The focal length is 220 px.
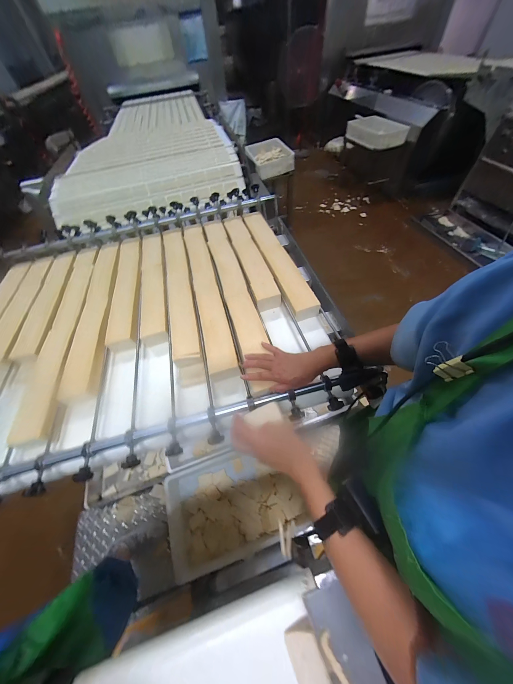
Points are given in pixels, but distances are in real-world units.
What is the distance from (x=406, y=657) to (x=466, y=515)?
0.188 metres

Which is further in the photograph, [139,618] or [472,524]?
[139,618]

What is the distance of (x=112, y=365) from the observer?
0.653 metres

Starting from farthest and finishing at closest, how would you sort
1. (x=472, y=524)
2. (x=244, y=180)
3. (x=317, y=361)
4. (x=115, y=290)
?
(x=244, y=180) → (x=115, y=290) → (x=317, y=361) → (x=472, y=524)

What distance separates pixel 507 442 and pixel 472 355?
0.225ft

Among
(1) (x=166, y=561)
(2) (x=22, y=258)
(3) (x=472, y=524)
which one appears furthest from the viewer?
(1) (x=166, y=561)

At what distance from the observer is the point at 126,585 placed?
27.19 inches

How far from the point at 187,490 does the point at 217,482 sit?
15.7 cm

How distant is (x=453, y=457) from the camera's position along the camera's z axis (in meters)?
0.193

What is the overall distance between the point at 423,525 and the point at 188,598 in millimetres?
1333

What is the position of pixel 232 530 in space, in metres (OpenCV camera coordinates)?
(-0.111, 0.874, 1.034)

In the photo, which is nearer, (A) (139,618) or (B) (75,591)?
(B) (75,591)

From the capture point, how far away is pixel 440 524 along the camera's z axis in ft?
0.653

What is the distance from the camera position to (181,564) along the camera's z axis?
96.7 centimetres

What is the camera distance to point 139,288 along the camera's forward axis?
2.600ft

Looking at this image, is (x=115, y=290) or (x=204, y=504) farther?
(x=204, y=504)

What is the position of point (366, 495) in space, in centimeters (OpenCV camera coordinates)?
(16.6, 23.1, 33.4)

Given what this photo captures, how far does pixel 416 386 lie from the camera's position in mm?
253

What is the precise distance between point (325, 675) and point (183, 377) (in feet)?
1.856

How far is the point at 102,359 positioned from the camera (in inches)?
25.62

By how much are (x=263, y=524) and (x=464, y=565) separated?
1.086m

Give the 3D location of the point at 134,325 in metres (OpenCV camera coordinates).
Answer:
(-0.392, -0.054, 0.714)

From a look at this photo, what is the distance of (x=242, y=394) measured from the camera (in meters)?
0.575
